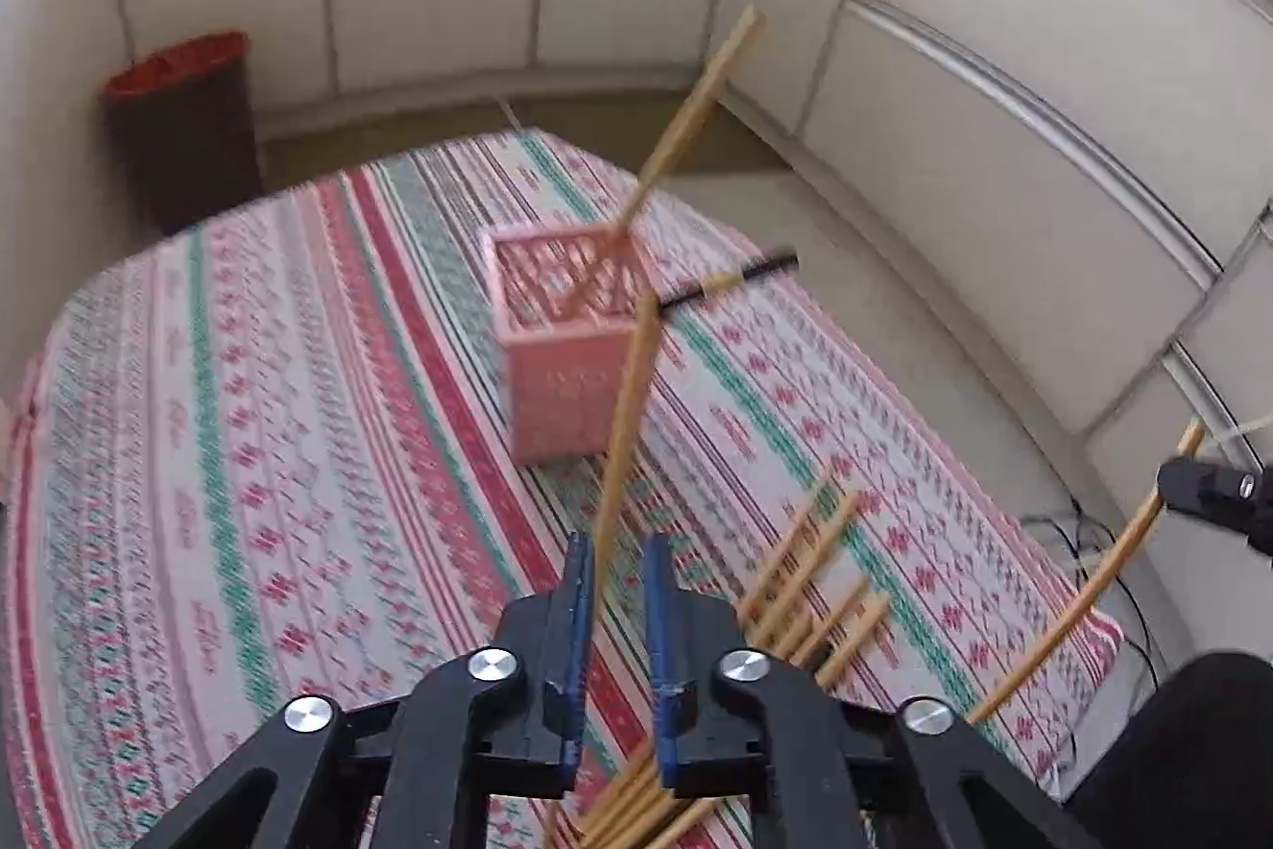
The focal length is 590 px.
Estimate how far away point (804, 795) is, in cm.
5.6
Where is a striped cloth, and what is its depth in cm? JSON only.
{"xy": [267, 492], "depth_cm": 27.7}
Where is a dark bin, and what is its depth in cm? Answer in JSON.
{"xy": [181, 119], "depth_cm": 60.8}
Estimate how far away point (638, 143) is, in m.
1.077
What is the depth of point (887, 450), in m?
0.348
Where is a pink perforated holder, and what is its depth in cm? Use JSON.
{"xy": [561, 366], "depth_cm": 25.0}
